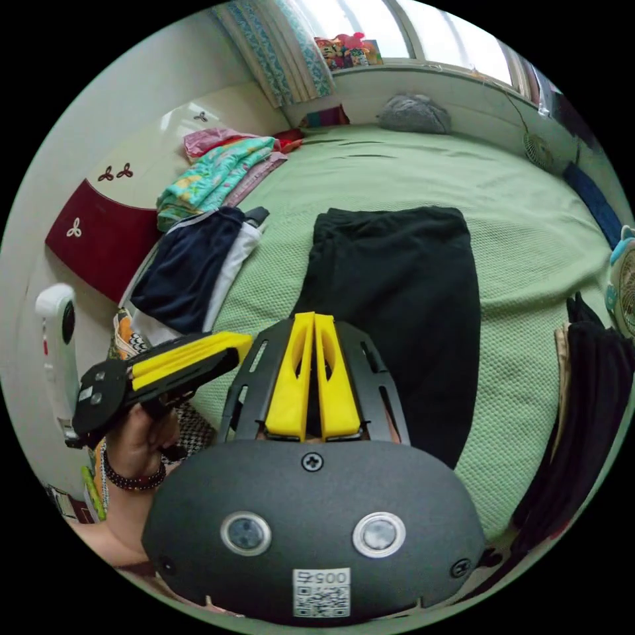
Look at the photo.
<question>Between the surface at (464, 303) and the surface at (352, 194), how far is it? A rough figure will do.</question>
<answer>The distance of the surface at (352, 194) from the surface at (464, 303) is about 35 centimetres.</answer>
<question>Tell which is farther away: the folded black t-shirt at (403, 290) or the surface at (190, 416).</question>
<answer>Of the two, the folded black t-shirt at (403, 290) and the surface at (190, 416), the farther is the surface at (190, 416).</answer>
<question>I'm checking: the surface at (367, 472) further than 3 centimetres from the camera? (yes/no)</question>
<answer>yes</answer>
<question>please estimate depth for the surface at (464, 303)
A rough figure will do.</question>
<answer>From where the picture was taken, the surface at (464, 303) is about 19 centimetres away.</answer>
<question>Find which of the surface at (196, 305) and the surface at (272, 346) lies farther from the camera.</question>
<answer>Of the surface at (196, 305) and the surface at (272, 346), the more distant from the viewpoint is the surface at (196, 305).</answer>
